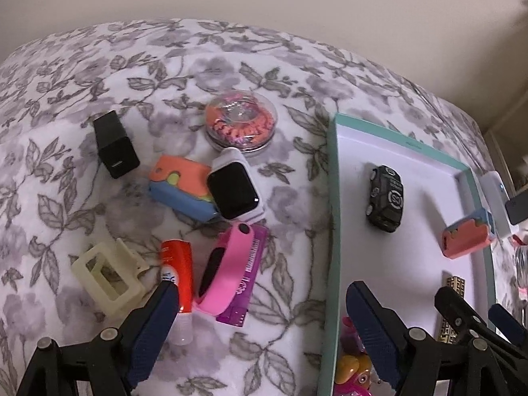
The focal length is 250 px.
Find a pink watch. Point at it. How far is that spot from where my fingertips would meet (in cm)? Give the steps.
Where the fingertips would meet: at (260, 283), depth ≈ 13.1 cm
Pink watch: at (227, 264), depth ≈ 14.4 cm
Forward = object depth - fingertip depth = 14.4 - 13.1 = 1.3 cm
Right of the fingertips ≈ -2.0 cm
Down from the fingertips ≈ -0.8 cm
Straight-line distance = sqrt(forward^2 + right^2 + down^2) = sqrt(1.3^2 + (-2.0)^2 + (-0.8)^2) = 2.5 cm
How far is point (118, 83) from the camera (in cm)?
25.3
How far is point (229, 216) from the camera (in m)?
0.179
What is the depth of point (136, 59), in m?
0.277
